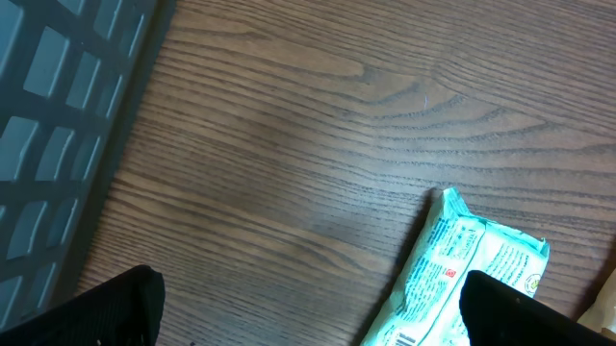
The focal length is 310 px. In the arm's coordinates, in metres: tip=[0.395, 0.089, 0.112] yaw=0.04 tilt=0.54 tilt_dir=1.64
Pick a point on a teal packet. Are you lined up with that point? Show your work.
Teal packet: pixel (465, 244)
Going straight down, the gripper lands at: (309, 237)
Offset right in the picture ≈ 0.091 m
Offset up in the picture ≈ 0.000 m
Picture right, in the arm's axes = (cos(yaw), sin(yaw)) = (cos(0.04), sin(0.04)) = (0.999, 0.040)
Picture up, in the arm's axes = (-sin(yaw), cos(yaw)) = (-0.040, 0.999)
Move = offset right * picture right + offset up * picture up = 0.091 * (0.999, 0.040) + 0.000 * (-0.040, 0.999) = (0.091, 0.004) m
Goal = tip + move = (0.395, 0.089) + (0.091, 0.004) = (0.486, 0.093) m
Length of the move = sqrt(0.091^2 + 0.004^2) = 0.091 m
Lined up (within 0.02 m)? 0.091 >= 0.02, so no
